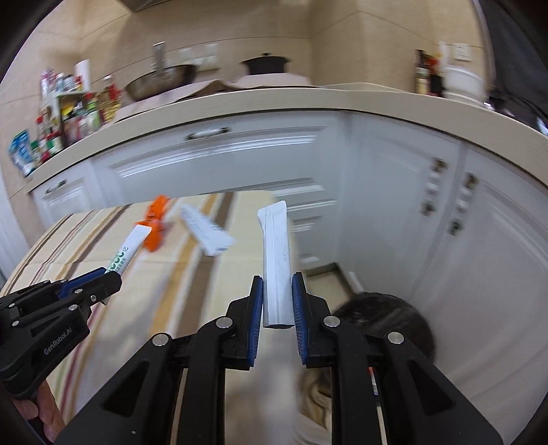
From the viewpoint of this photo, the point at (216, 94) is 43.7 centimetres away.
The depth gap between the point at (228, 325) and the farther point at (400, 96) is 23.8 centimetres.
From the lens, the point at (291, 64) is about 87.6 centimetres away.
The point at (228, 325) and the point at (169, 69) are 79.9 centimetres apart.
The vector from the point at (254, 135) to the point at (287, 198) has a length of 23.5 centimetres.
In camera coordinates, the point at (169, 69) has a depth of 48.9 centimetres.
